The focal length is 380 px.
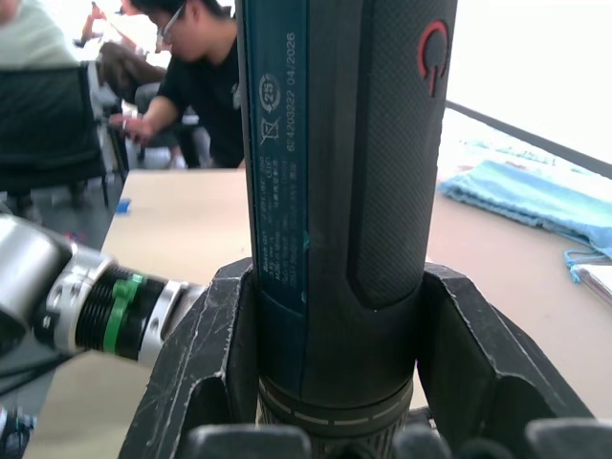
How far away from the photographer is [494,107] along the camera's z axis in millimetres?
1014

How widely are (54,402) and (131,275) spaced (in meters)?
0.125

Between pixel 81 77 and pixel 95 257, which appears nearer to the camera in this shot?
pixel 95 257

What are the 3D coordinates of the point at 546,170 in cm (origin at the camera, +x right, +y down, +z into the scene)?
(46.9, -10.2, 75.2)

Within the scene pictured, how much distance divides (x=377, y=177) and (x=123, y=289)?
21.5 centimetres

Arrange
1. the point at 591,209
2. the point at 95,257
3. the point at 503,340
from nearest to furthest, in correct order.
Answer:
the point at 503,340
the point at 95,257
the point at 591,209

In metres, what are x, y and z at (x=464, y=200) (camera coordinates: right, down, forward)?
(0.252, -0.036, 0.623)

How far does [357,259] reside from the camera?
2.53 inches

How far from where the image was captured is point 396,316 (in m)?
0.073

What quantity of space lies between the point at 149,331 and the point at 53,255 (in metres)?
0.078

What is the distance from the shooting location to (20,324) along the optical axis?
0.212 m

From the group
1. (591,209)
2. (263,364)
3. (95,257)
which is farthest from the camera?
(591,209)

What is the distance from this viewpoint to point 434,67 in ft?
0.194

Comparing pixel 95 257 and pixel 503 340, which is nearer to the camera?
pixel 503 340

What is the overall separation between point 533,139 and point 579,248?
45.8 cm

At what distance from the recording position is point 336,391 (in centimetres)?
7.5

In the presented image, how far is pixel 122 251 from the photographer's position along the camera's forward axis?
43.3 cm

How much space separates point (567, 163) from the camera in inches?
33.27

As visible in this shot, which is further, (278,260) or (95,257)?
(95,257)

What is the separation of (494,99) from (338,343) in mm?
1126

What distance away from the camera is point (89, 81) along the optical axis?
132.3 centimetres

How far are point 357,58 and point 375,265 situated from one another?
3.3 centimetres

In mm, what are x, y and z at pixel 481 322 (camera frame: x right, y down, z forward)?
(29, 17, 64)
